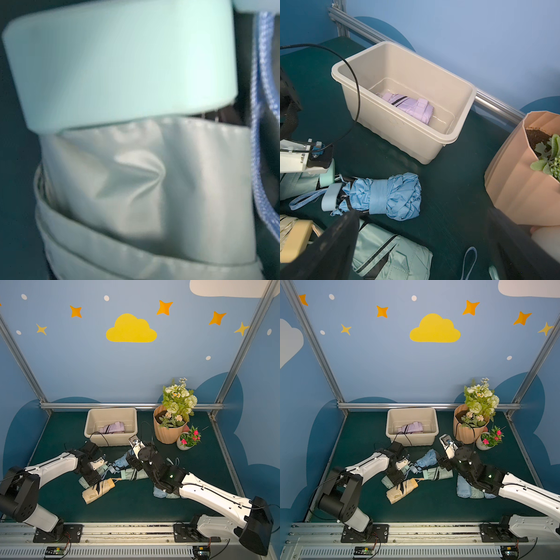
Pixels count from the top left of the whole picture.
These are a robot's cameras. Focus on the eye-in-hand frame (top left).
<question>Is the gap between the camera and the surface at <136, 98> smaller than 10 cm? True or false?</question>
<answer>True</answer>
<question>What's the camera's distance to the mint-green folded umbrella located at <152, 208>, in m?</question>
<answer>~0.067 m</answer>
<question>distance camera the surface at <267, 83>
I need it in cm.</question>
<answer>~6.9 cm</answer>
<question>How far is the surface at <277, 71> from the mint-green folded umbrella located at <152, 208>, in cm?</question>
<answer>~5.0 cm</answer>
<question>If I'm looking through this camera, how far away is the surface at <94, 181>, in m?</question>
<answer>~0.066 m</answer>
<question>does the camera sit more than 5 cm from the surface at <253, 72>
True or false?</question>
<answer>True</answer>
